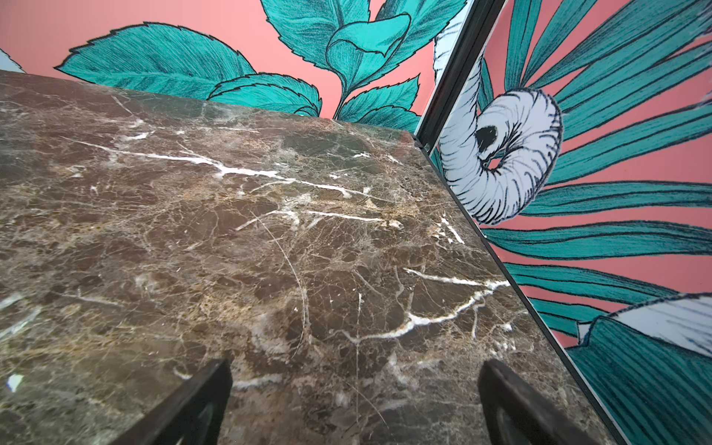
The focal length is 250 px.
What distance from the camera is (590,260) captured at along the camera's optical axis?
0.844 feet

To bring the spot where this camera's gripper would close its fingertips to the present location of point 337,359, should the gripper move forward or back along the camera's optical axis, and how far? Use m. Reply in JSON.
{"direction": "forward", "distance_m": 0.076}

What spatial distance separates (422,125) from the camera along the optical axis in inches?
18.97

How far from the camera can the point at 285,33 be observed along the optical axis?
0.350 metres

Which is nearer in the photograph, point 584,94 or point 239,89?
point 584,94

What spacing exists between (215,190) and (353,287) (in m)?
0.161

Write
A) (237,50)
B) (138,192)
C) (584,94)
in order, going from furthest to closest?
(237,50), (584,94), (138,192)

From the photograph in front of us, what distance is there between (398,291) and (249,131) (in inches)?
10.38

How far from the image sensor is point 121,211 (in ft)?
0.664

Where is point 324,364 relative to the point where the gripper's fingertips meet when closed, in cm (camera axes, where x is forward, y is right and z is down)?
(7.2, -1.8, 3.3)

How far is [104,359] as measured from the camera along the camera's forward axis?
0.460ft

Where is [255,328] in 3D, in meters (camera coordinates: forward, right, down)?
(0.171, -0.066, 0.063)

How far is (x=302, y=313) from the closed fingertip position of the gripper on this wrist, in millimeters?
98

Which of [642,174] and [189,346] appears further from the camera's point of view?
[642,174]

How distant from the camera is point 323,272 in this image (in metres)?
0.213

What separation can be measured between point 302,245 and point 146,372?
0.127 meters

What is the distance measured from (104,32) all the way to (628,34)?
0.572 metres

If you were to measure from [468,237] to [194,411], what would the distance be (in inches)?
11.35

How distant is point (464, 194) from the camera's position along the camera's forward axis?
0.422 metres

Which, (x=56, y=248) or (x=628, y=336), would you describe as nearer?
(x=56, y=248)

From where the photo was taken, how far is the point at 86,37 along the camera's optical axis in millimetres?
309

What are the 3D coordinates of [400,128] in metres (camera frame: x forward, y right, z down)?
(0.486, 0.092, -0.185)

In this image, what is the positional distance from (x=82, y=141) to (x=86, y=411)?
239 millimetres

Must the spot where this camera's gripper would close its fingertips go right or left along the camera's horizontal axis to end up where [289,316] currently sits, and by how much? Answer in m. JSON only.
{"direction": "left", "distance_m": 0.045}

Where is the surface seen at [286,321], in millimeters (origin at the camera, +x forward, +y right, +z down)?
(179, -48, 61)

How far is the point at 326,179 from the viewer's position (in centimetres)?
29.7

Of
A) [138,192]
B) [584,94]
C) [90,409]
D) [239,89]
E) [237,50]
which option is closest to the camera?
[90,409]
